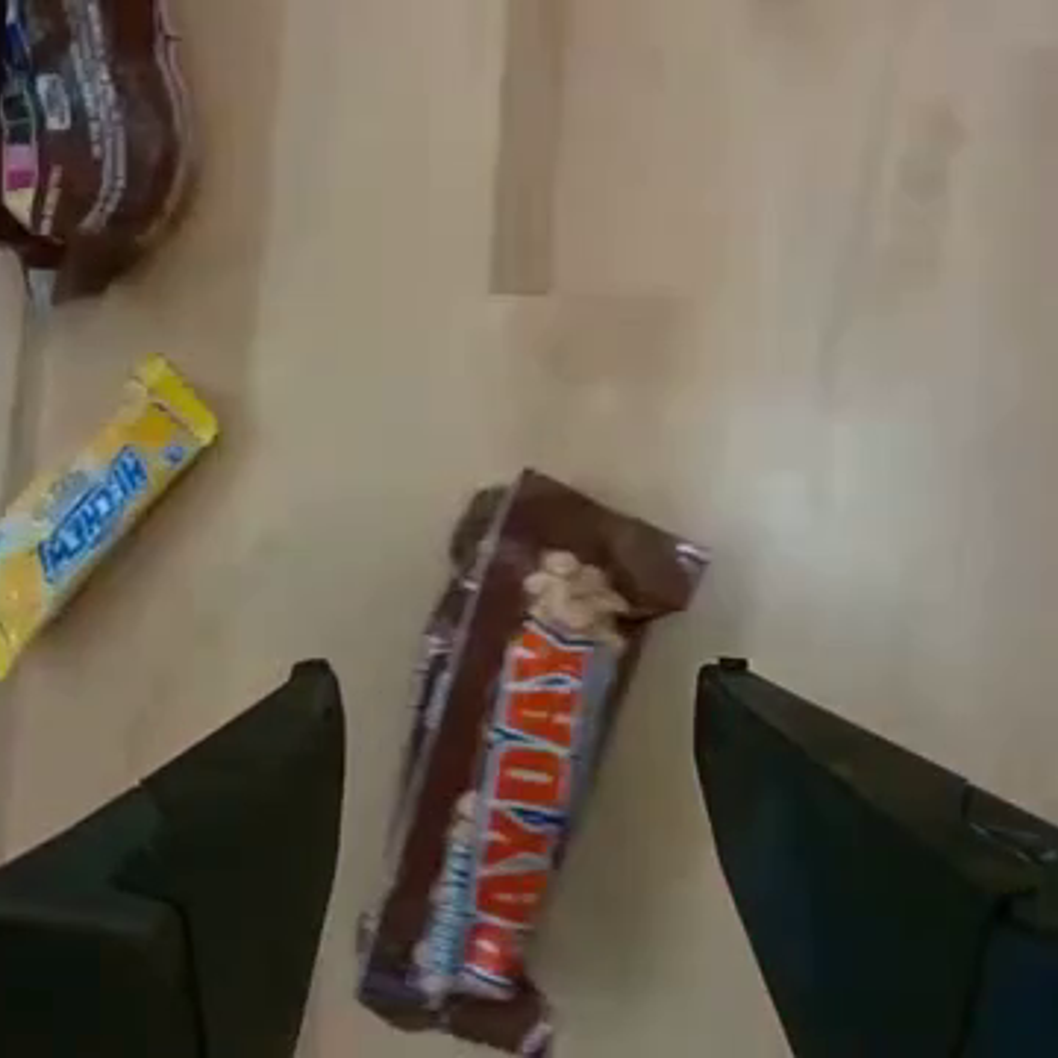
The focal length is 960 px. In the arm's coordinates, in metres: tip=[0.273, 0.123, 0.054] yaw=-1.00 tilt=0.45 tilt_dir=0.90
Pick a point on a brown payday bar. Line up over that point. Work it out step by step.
Brown payday bar: pixel (512, 771)
Going straight down, the gripper lands at: (543, 680)
Gap right in the image ≈ -0.005 m
Gap up in the image ≈ -0.013 m
Image right, in the arm's axes = (cos(yaw), sin(yaw)) = (cos(-1.00), sin(-1.00)) = (0.540, -0.841)
Image up, in the arm's axes = (-sin(yaw), cos(yaw)) = (0.841, 0.540)
Move = gap right × image right + gap up × image up = -0.005 × (0.540, -0.841) + (-0.013) × (0.841, 0.540) = (-0.014, -0.003) m
Target = tip + move = (0.273, 0.123) + (-0.014, -0.003) = (0.259, 0.120) m
Length of the move = √((-0.014)² + (-0.003)²) = 0.014 m
Lined up before the move (within 0.02 m)? 0.014 < 0.02, so yes
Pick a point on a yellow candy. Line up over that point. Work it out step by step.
Yellow candy: pixel (77, 515)
Going straight down, the gripper lands at: (543, 680)
Gap right in the image ≈ -0.085 m
Gap up in the image ≈ 0.028 m
Image right, in the arm's axes = (cos(yaw), sin(yaw)) = (cos(-1.00), sin(-1.00)) = (0.540, -0.841)
Image up, in the arm's axes = (-sin(yaw), cos(yaw)) = (0.841, 0.540)
Move = gap right × image right + gap up × image up = -0.085 × (0.540, -0.841) + 0.028 × (0.841, 0.540) = (-0.022, 0.087) m
Target = tip + move = (0.273, 0.123) + (-0.022, 0.087) = (0.251, 0.210) m
Length of the move = √((-0.022)² + 0.087²) = 0.090 m
Lined up before the move (within 0.02 m)? 0.090 ≥ 0.02, so no
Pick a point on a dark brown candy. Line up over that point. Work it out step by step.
Dark brown candy: pixel (77, 133)
Going straight down, the gripper lands at: (543, 680)
Gap right in the image ≈ -0.079 m
Gap up in the image ≈ 0.094 m
Image right, in the arm's axes = (cos(yaw), sin(yaw)) = (cos(-1.00), sin(-1.00)) = (0.540, -0.841)
Image up, in the arm's axes = (-sin(yaw), cos(yaw)) = (0.841, 0.540)
Move = gap right × image right + gap up × image up = -0.079 × (0.540, -0.841) + 0.094 × (0.841, 0.540) = (0.036, 0.117) m
Target = tip + move = (0.273, 0.123) + (0.036, 0.117) = (0.309, 0.240) m
Length of the move = √(0.036² + 0.117²) = 0.122 m
Lined up before the move (within 0.02 m)? 0.122 ≥ 0.02, so no
